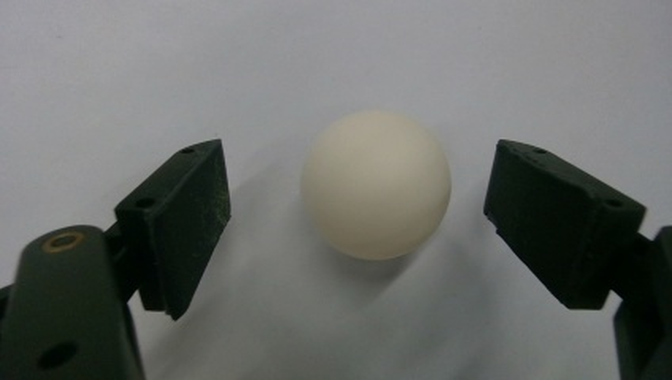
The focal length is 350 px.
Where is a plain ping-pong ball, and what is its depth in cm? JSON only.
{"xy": [376, 170], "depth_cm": 7.7}
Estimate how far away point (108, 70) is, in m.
0.123
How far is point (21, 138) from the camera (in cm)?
11.2
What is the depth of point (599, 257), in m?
0.064
